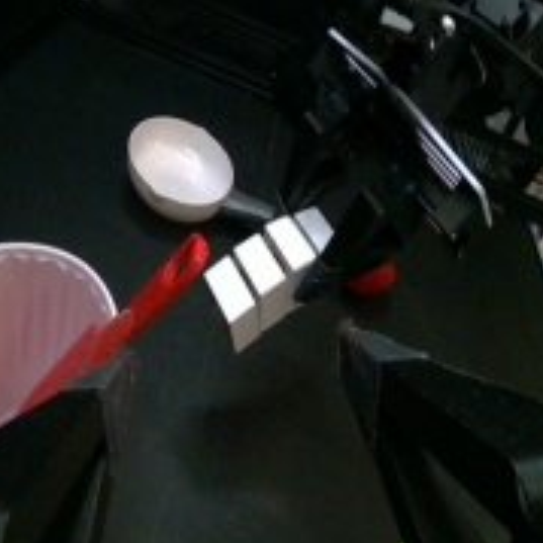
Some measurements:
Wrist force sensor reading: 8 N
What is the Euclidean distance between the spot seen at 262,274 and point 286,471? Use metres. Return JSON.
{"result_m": 0.124}

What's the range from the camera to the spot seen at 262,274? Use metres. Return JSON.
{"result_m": 0.319}

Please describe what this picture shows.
The picture shows a dark work surface with a white cup, a red handle-like object, a small white bowl-shaped scoop with a grey handle, and white blocks near a second black gripper, with the camera's own gripper jaws at the bottom.

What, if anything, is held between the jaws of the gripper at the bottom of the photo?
Nothing is held between them

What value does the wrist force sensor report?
8 N

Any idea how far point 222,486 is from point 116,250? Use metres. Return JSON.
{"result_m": 0.200}

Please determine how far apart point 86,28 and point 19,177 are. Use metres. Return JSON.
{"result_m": 0.283}

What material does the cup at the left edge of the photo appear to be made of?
Plastic

